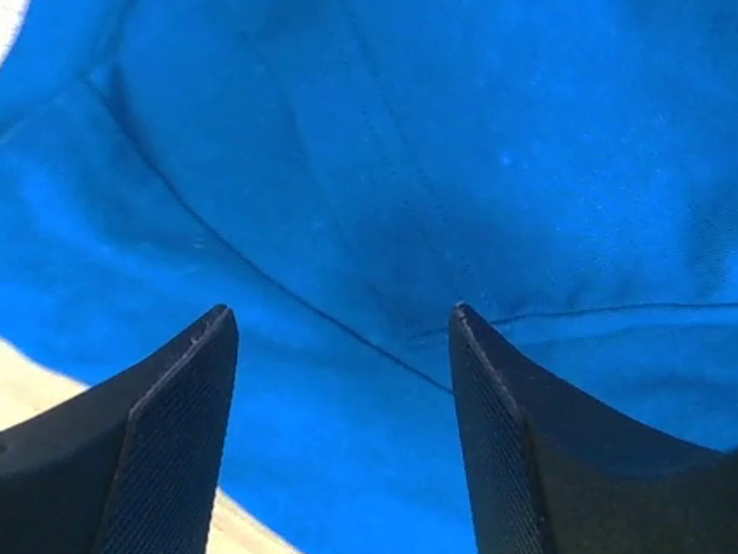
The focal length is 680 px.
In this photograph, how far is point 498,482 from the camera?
0.096 metres

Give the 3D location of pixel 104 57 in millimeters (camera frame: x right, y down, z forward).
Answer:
(-74, -61, 185)

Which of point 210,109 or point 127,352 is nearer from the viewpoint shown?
point 210,109

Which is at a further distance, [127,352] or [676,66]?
[127,352]

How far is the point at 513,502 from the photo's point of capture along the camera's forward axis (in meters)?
0.087

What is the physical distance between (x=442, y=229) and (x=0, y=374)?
6.79 inches

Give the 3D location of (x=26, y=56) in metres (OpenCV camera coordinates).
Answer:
(-0.100, -0.064, 0.193)

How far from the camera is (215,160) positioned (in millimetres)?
185

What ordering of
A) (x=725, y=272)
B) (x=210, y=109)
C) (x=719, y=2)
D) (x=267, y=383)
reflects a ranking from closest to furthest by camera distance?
(x=719, y=2), (x=725, y=272), (x=210, y=109), (x=267, y=383)

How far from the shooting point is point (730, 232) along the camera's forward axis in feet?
0.496

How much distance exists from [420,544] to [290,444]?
0.050 metres

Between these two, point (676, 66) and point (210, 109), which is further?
point (210, 109)

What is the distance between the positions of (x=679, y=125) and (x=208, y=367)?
0.366 ft

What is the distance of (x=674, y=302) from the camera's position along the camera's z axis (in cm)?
16.0

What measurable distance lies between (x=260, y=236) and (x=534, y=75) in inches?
3.31

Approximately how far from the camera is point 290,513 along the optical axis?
22.2 centimetres

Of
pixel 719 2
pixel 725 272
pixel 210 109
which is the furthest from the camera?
pixel 210 109

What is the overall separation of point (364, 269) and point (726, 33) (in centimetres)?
10.0

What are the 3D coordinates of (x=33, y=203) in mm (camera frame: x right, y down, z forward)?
(-95, -21, 189)

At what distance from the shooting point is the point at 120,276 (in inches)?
7.78

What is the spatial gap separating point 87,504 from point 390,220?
0.380 feet

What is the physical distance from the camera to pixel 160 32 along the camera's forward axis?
0.178m

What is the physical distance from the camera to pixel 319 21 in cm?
16.1
